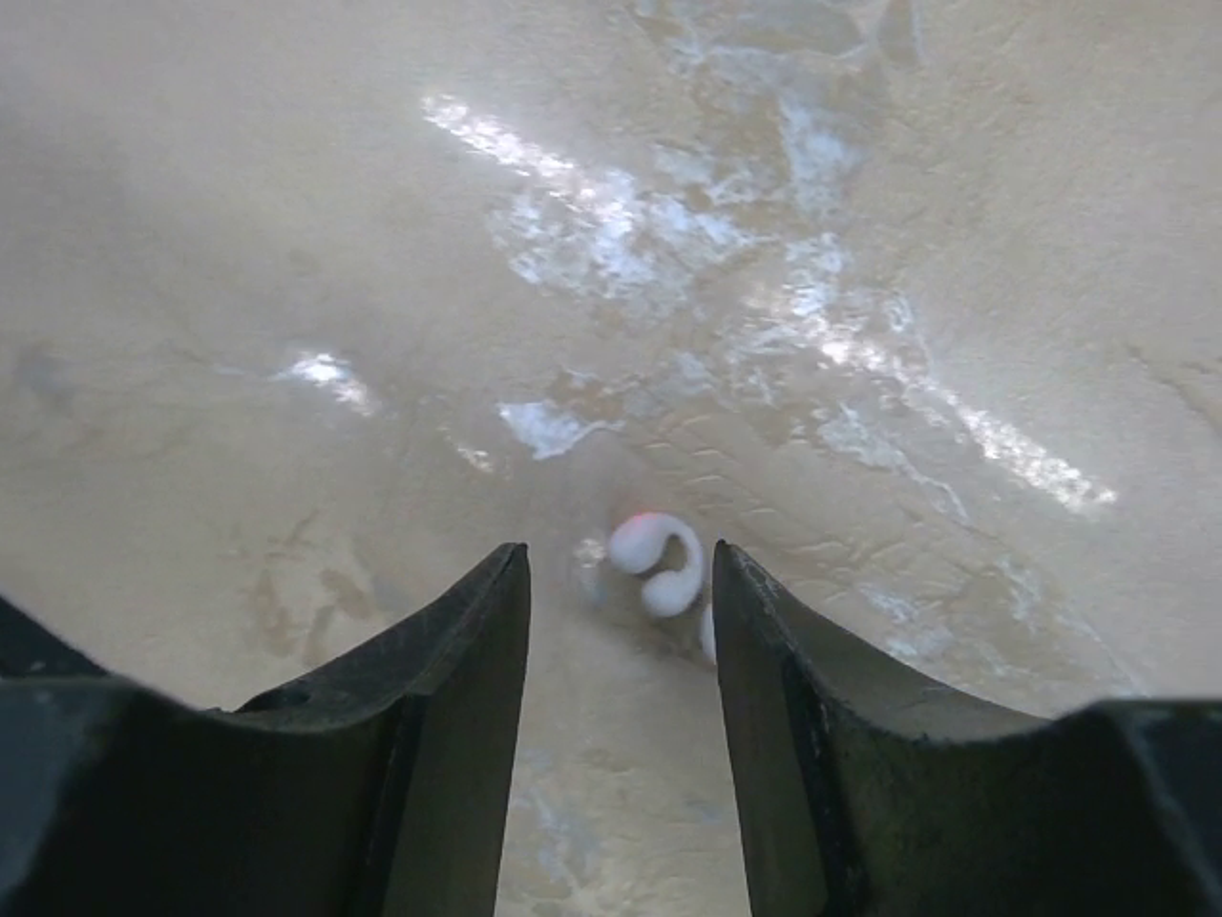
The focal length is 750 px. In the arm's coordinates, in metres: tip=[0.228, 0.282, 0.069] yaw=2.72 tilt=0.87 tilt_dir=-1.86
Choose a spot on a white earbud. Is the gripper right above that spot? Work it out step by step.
White earbud: at (638, 543)
Spot straight below the gripper: (650, 534)
Offset right in the picture ≈ -0.003 m
Offset up in the picture ≈ -0.003 m
Picture right, in the arm's axes = (cos(yaw), sin(yaw)) = (cos(2.72), sin(2.72)) = (-0.912, 0.409)
Picture up, in the arm's axes = (-sin(yaw), cos(yaw)) = (-0.409, -0.912)
Move = offset right × picture right + offset up × picture up = -0.003 × (-0.912, 0.409) + (-0.003) × (-0.409, -0.912) = (0.004, 0.002) m
Goal = tip + move = (0.228, 0.282) + (0.004, 0.002) = (0.232, 0.284) m
Length of the move = √(0.004² + 0.002²) = 0.004 m
Lined up (within 0.02 m)? 0.004 < 0.02, so yes
